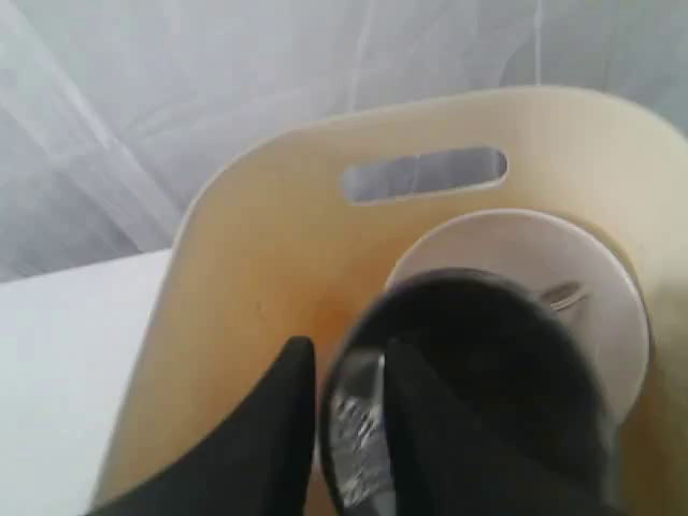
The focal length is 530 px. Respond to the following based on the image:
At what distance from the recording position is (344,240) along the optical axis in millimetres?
273

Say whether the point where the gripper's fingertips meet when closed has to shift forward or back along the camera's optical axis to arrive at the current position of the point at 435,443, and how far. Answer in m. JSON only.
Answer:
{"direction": "back", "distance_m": 0.043}

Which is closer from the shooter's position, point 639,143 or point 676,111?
point 639,143

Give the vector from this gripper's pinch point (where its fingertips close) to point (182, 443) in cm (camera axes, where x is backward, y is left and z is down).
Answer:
(-5.5, 5.4, 3.7)

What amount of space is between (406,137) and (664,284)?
11.2 cm

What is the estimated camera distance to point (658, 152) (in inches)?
7.03

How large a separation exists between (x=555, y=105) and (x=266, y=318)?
0.153 m

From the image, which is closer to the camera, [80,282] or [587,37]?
[587,37]

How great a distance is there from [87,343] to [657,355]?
341mm

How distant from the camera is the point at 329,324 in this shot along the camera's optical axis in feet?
0.983

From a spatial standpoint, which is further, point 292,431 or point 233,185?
point 233,185

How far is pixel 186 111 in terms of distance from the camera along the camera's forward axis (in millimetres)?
396

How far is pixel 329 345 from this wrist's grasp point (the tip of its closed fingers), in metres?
0.184

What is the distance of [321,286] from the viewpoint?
285 millimetres

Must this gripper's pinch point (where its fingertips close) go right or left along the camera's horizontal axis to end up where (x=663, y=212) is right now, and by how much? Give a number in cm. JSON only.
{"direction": "right", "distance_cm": 10.7}

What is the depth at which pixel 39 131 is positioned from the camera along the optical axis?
15.78 inches

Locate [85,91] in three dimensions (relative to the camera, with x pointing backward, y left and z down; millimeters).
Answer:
(-378, 181, -101)

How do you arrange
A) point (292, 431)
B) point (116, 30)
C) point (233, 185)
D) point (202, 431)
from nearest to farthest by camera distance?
1. point (292, 431)
2. point (202, 431)
3. point (233, 185)
4. point (116, 30)

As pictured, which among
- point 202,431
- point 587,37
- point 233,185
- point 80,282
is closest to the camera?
point 202,431

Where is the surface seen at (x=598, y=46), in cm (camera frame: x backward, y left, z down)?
(-37.9, -18.2, -13.3)

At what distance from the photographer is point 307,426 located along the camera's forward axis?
0.365 ft

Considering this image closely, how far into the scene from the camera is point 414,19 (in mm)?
353

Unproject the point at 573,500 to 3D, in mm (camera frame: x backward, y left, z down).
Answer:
(-62, -27, 31)

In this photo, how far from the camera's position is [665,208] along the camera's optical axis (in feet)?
0.588

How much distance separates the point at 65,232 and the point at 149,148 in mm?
137

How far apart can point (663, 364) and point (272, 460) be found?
17.9cm

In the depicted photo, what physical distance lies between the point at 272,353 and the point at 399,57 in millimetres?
231
